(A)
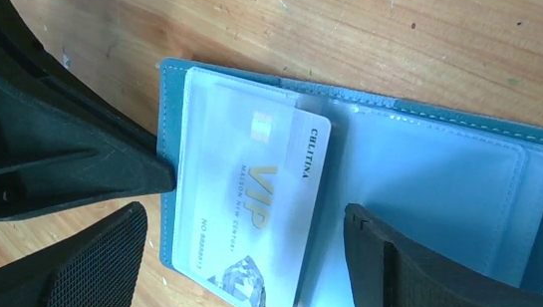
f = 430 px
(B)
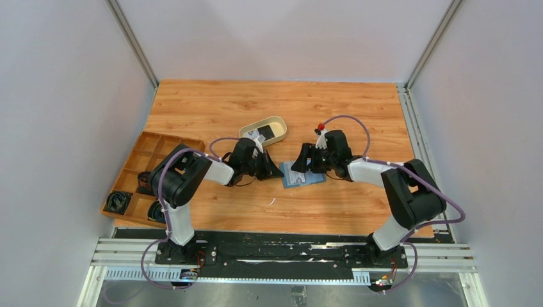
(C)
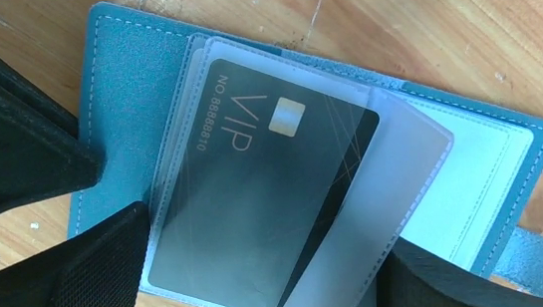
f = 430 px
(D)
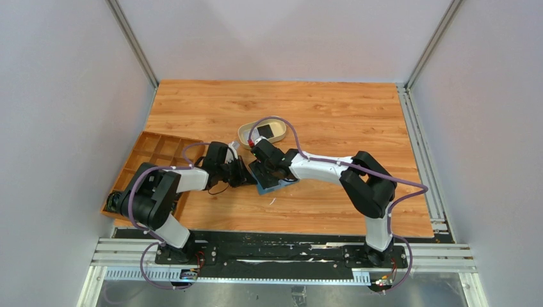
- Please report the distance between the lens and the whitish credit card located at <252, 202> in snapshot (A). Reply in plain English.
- That's 6.5 inches.
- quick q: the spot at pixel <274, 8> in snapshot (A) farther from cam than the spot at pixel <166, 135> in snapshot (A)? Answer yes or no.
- No.
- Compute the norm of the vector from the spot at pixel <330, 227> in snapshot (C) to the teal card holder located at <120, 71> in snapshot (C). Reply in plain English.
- The distance is about 3.3 inches.
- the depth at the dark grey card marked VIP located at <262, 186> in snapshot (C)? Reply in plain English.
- It's roughly 5.5 inches from the lens.
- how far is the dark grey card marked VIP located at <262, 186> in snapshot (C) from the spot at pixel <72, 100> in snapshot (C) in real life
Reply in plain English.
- That's roughly 2.8 inches.
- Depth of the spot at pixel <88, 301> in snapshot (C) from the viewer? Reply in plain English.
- The spot at pixel <88, 301> in snapshot (C) sits about 3.7 inches away.
